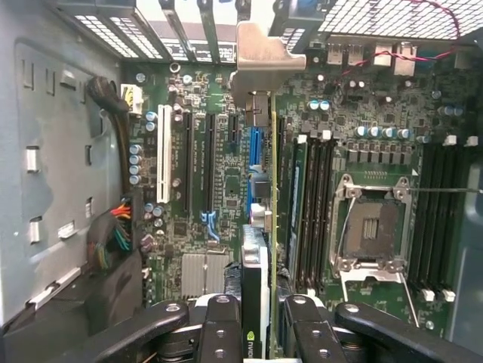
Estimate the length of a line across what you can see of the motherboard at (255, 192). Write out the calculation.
True size ≈ 30.7 cm
Endpoints: (143, 191), (464, 196)
Apparent size = sqrt((464 - 143)^2 + (196 - 191)^2) = 321 px
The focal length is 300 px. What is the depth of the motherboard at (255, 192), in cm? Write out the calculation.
Distance from the camera = focal length * true size / apparent size = 300 * 30.7 / 321 = 28.7 cm
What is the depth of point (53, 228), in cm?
17.7
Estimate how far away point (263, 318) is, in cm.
11.9
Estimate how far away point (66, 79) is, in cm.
18.2
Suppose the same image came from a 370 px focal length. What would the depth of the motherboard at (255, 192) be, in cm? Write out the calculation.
Distance from the camera = focal length * true size / apparent size = 370 * 30.7 / 321 = 35.4 cm
